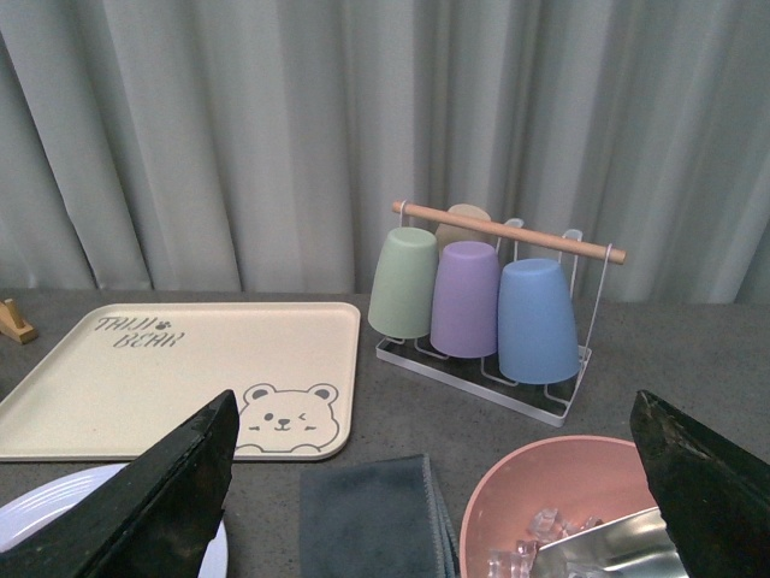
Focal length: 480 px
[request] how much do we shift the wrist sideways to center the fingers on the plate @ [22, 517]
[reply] 11.7 inches to the left
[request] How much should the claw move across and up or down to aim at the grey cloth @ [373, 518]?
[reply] 0.7 inches to the left; 11.3 inches down
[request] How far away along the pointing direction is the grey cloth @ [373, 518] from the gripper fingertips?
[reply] Roughly 6.8 inches
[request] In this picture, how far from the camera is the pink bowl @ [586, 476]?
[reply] Roughly 14.1 inches
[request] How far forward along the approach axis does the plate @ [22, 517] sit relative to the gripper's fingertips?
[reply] Roughly 6.4 inches
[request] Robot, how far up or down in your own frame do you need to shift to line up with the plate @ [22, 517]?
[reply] 10.7 inches down
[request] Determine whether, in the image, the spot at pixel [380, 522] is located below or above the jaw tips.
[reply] Below
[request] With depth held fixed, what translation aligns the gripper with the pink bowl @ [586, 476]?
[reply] 5.6 inches to the right; 8.9 inches down
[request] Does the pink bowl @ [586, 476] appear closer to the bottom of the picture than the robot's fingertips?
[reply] Yes
